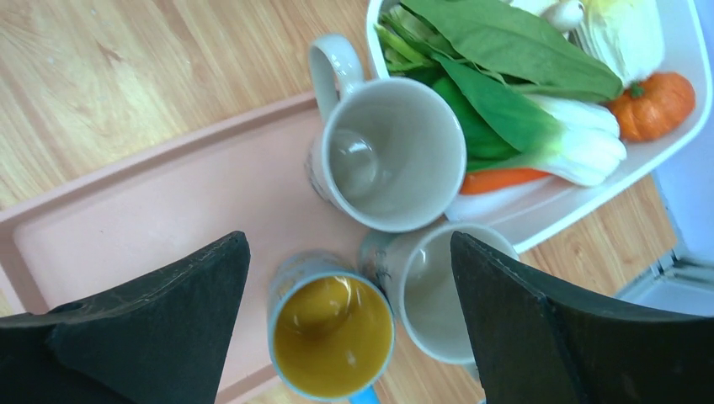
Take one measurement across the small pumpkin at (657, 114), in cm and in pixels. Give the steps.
Real size ≈ 6.2 cm
Opposite edges: (641, 82), (667, 132)
Apparent size = √((667 - 641)² + (132 - 82)²) = 56 px
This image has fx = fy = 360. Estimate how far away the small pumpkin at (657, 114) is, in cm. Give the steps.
Depth = focal length · real size / apparent size = 360 · 6.2 / 56 = 39.9 cm
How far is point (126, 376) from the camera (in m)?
0.070
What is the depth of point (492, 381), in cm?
10.7
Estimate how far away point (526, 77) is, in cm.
33.6
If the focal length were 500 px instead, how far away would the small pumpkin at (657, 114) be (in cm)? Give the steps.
Depth = focal length · real size / apparent size = 500 · 6.2 / 56 = 55.4 cm
